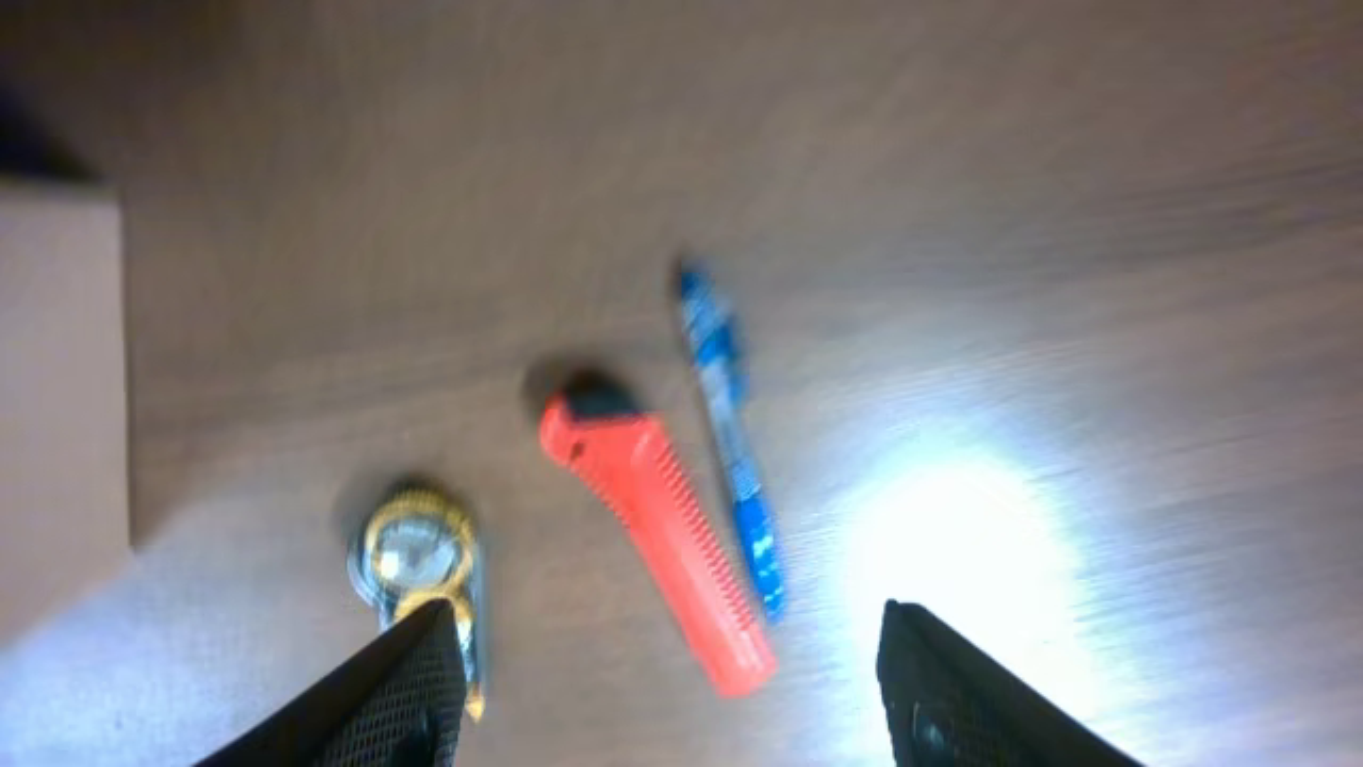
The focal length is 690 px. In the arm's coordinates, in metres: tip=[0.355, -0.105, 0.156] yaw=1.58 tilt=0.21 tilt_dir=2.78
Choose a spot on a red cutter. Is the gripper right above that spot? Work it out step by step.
Red cutter: pixel (603, 437)
Where the gripper would land: (644, 373)
Gap right in the image ≈ -0.015 m
Gap up in the image ≈ -0.019 m
Image right, in the arm's axes = (cos(yaw), sin(yaw)) = (cos(1.58), sin(1.58)) = (-0.009, 1.000)
Image up, in the arm's axes = (-sin(yaw), cos(yaw)) = (-1.000, -0.009)
Move = gap right × image right + gap up × image up = -0.015 × (-0.009, 1.000) + (-0.019) × (-1.000, -0.009) = (0.019, -0.015) m
Target = tip + move = (0.355, -0.105) + (0.019, -0.015) = (0.374, -0.120) m
Distance to move = √(0.019² + (-0.015)²) = 0.024 m
Lined up (within 0.02 m)? 0.024 ≥ 0.02, so no
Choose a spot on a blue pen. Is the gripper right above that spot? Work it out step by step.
Blue pen: pixel (708, 312)
Where the gripper would land: (644, 373)
Gap right in the image ≈ 0.022 m
Gap up in the image ≈ 0.024 m
Image right, in the arm's axes = (cos(yaw), sin(yaw)) = (cos(1.58), sin(1.58)) = (-0.009, 1.000)
Image up, in the arm's axes = (-sin(yaw), cos(yaw)) = (-1.000, -0.009)
Move = gap right × image right + gap up × image up = 0.022 × (-0.009, 1.000) + 0.024 × (-1.000, -0.009) = (-0.024, 0.022) m
Target = tip + move = (0.355, -0.105) + (-0.024, 0.022) = (0.331, -0.083) m
Distance to move = √((-0.024)² + 0.022²) = 0.033 m
Lined up (within 0.02 m)? 0.033 ≥ 0.02, so no
